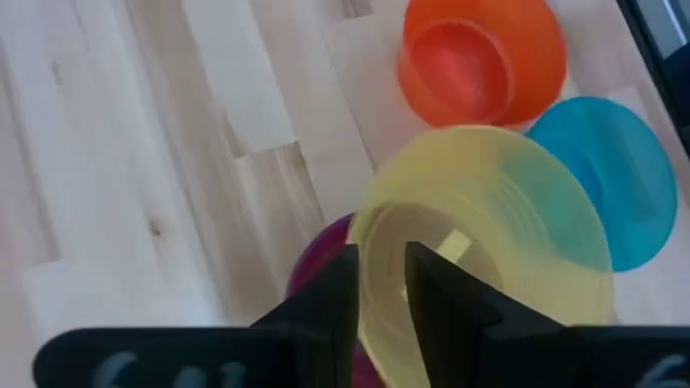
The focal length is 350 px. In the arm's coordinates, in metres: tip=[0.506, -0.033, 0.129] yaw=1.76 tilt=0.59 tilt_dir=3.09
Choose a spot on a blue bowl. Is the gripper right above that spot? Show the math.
Blue bowl: at (595, 135)
Where the gripper would land: (334, 268)
Error right in the picture ≈ 0.204 m
Error up in the picture ≈ 0.102 m
Picture right, in the arm's axes = (cos(yaw), sin(yaw)) = (cos(1.76), sin(1.76)) = (-0.188, 0.982)
Picture up, in the arm's axes = (-sin(yaw), cos(yaw)) = (-0.982, -0.188)
Move = error right × picture right + error up × picture up = 0.204 × (-0.188, 0.982) + 0.102 × (-0.982, -0.188) = (-0.139, 0.181) m
Goal = tip + move = (0.506, -0.033) + (-0.139, 0.181) = (0.367, 0.148) m
Distance to move = √((-0.139)² + 0.181²) = 0.228 m
Lined up (within 0.02 m)? 0.228 ≥ 0.02, so no
